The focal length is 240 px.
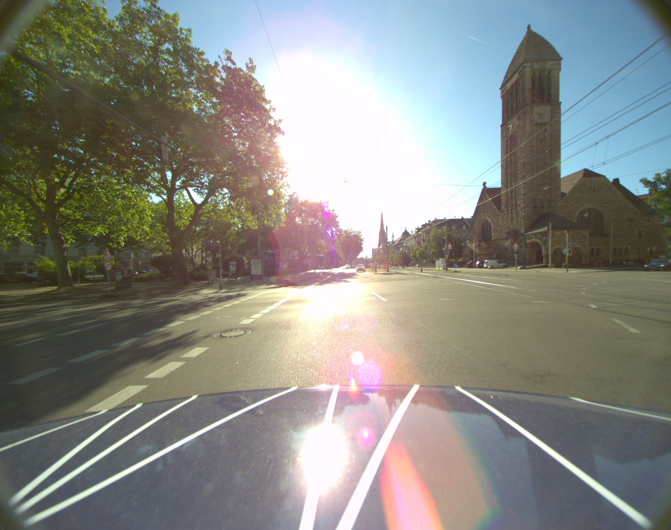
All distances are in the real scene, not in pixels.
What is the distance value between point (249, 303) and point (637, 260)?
74829 mm

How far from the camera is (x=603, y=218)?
4888cm

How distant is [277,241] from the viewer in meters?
53.3

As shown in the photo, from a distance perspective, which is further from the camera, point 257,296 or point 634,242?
point 634,242

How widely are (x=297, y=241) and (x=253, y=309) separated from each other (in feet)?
151

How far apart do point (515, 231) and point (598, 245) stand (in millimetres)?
16421

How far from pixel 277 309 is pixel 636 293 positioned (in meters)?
16.9

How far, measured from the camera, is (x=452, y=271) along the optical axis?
32.4 metres

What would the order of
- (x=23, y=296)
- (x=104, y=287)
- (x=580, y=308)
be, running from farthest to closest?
1. (x=104, y=287)
2. (x=23, y=296)
3. (x=580, y=308)

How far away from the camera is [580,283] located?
1615 centimetres

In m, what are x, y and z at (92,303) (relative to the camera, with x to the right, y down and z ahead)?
(-13.18, 1.94, 12.70)

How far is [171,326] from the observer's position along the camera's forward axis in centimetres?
664

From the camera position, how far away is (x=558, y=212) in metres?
47.2

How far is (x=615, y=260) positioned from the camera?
4831 cm

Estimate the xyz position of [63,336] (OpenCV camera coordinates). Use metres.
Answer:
(-6.93, 1.75, 5.97)

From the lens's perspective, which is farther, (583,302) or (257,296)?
(257,296)

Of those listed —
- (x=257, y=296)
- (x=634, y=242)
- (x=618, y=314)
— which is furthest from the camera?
(x=634, y=242)

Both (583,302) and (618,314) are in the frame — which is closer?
(618,314)

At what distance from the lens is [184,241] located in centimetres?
2045

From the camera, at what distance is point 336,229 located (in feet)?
211

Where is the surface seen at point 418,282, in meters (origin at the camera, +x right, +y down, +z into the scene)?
(6.46, 1.18, 18.62)

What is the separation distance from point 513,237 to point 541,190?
10333 millimetres

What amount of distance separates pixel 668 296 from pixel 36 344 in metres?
22.0
